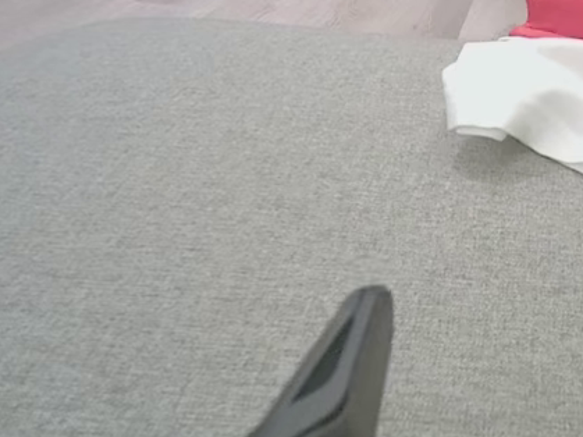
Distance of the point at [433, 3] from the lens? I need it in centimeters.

Estimated at 172.5 cm.

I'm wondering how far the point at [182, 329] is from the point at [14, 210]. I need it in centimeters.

9.7 cm or so.

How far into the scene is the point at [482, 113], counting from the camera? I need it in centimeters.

The point at [482, 113] sits about 26.0 cm away.

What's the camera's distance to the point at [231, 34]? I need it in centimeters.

The point at [231, 34] sits about 42.9 cm away.

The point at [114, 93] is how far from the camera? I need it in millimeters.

I'd estimate 366 mm.

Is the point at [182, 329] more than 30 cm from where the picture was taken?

no

